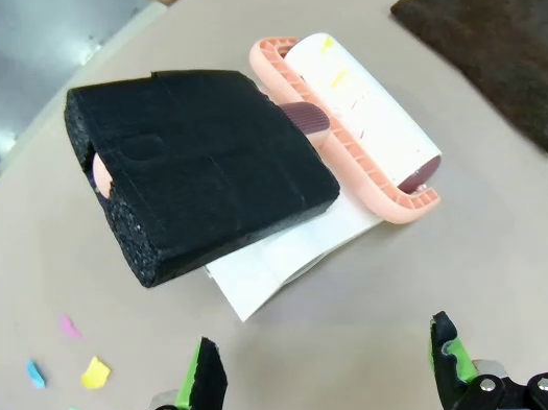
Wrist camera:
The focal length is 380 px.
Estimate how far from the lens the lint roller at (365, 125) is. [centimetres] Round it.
19cm
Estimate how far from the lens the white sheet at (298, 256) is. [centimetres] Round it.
17cm
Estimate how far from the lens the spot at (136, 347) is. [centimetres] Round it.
26cm
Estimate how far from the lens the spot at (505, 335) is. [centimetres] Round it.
21cm
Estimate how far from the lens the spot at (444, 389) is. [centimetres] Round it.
9cm
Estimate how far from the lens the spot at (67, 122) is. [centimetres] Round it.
12cm
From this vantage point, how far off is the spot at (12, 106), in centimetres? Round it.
111cm
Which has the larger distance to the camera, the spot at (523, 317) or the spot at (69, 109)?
the spot at (523, 317)
